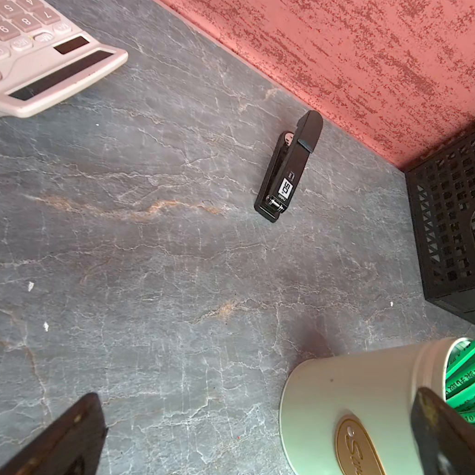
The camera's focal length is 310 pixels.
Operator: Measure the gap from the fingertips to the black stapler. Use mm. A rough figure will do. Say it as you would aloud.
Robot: three hundred twenty-four millimetres
